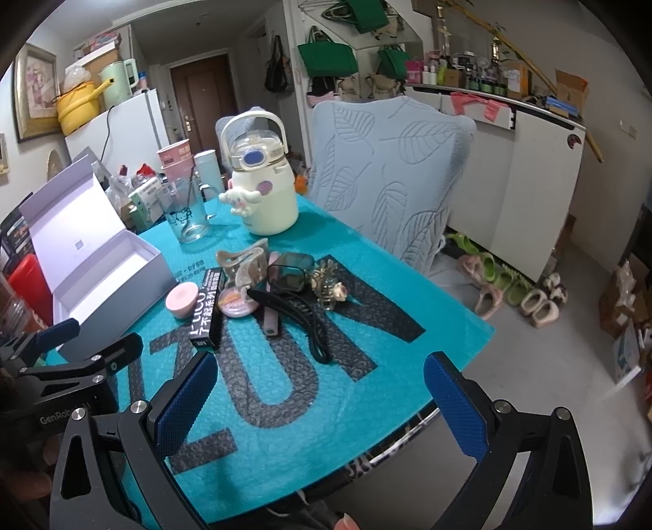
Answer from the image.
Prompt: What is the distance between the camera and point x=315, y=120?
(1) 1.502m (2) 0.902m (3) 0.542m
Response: 3

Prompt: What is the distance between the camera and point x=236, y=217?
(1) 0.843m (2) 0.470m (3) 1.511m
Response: 2

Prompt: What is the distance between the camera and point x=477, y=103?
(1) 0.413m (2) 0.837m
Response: 2

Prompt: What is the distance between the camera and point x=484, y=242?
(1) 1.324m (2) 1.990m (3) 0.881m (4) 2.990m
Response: 1

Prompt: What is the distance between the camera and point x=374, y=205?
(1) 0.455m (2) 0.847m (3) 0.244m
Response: 1

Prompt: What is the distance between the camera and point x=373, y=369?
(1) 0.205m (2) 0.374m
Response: 1

